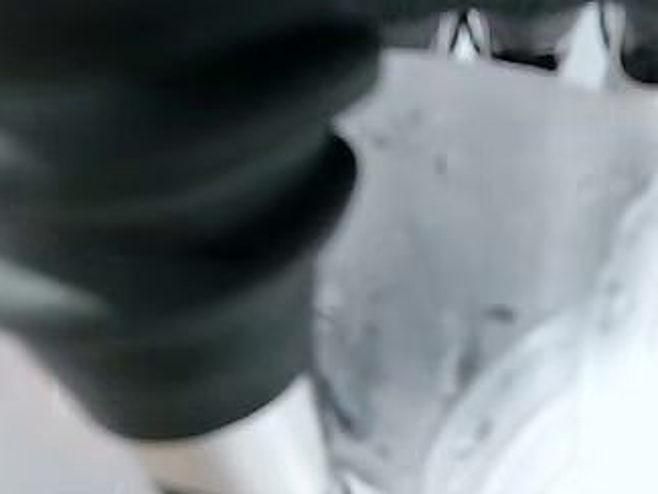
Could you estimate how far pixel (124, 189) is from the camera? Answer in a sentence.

It's about 2.2 inches away.

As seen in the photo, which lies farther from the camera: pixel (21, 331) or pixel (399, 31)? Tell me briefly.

Pixel (399, 31), I'd say.

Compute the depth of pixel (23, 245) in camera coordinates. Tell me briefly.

2.5 inches or so.

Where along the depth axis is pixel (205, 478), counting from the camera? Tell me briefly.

3.2 inches from the camera.

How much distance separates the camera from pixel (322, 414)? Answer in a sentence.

It's about 3.7 inches away.

